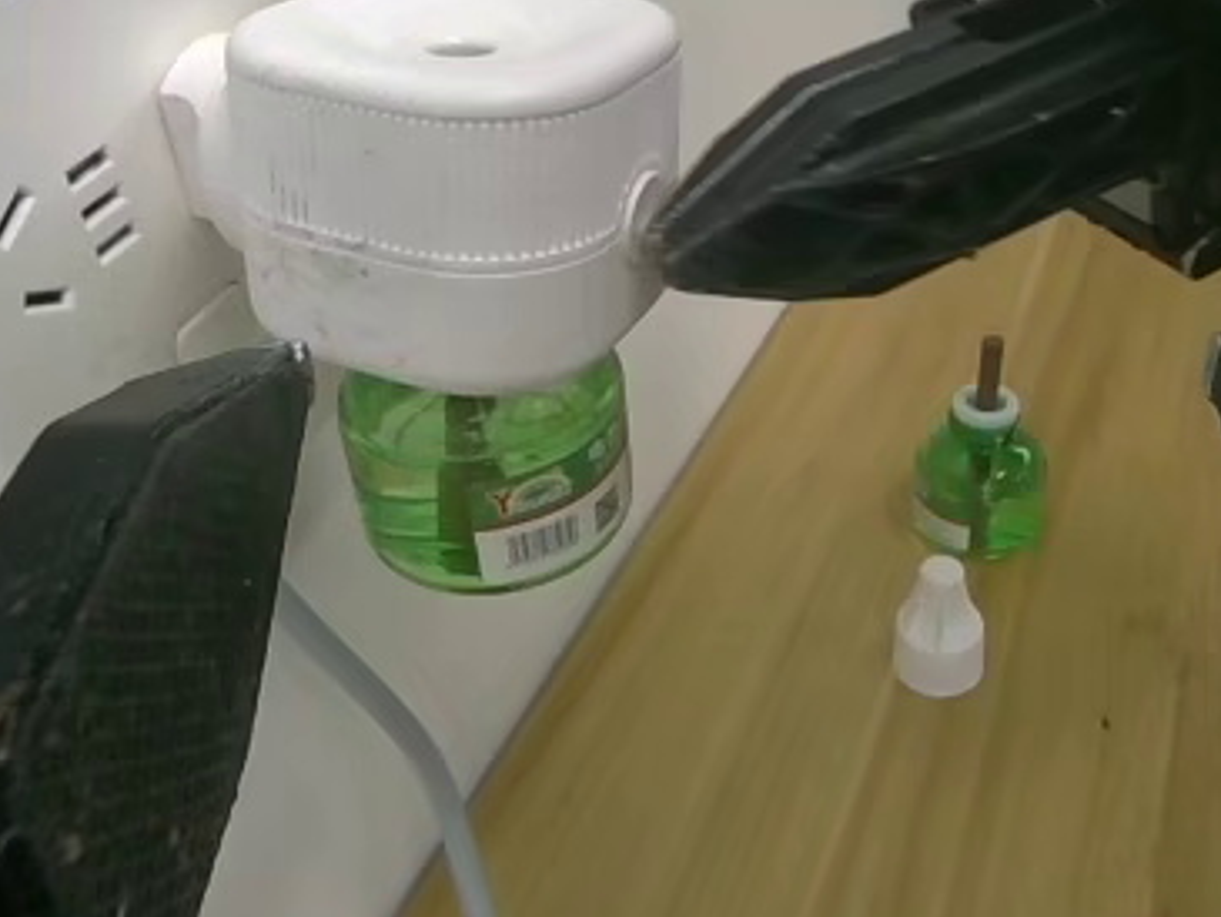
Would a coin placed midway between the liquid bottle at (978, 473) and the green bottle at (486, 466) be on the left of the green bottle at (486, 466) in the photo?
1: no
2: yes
1
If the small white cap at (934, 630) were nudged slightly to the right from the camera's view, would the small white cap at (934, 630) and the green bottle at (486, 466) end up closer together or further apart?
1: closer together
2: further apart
2
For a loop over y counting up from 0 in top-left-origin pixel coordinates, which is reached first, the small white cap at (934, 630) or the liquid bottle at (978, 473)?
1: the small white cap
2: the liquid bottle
2
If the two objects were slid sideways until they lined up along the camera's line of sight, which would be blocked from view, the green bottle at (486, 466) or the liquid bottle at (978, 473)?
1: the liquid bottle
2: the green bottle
1
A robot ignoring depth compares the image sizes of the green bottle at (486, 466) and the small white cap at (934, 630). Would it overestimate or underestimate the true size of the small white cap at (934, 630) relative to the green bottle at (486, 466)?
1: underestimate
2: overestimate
1
